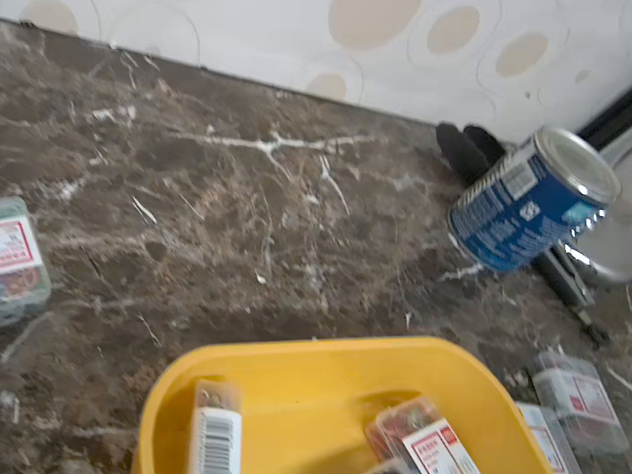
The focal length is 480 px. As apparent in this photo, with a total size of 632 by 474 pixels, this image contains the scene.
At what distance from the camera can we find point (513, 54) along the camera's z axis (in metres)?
0.691

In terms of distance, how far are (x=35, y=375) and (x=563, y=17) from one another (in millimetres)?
687

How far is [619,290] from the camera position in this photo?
0.663m

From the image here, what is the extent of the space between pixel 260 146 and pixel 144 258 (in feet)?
0.617

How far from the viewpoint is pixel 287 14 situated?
0.533 metres

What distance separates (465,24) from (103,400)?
0.568 m

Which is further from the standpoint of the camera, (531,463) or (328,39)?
(328,39)

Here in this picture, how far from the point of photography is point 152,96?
43.0 centimetres

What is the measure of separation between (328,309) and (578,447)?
8.52 inches

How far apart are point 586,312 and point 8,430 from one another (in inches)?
22.40

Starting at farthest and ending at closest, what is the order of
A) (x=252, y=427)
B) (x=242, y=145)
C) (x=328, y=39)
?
(x=328, y=39), (x=242, y=145), (x=252, y=427)

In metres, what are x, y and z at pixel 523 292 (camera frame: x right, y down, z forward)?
(0.194, 0.051, 0.559)

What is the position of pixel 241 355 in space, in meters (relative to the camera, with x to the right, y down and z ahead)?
(-0.041, 0.058, 0.253)

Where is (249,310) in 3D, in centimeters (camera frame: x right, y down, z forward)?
(-5.1, 5.1, 35.6)

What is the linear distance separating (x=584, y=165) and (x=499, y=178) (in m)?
0.064

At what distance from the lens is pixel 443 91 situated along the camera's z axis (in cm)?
70.2

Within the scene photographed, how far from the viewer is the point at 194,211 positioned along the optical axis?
379 millimetres

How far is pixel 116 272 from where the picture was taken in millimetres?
309

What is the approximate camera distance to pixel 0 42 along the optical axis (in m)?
0.363

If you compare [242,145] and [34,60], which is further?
[242,145]

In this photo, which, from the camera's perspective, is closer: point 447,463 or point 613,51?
point 447,463

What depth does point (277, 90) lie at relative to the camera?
547 millimetres

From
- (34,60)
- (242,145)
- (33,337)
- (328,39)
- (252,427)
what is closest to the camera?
(33,337)
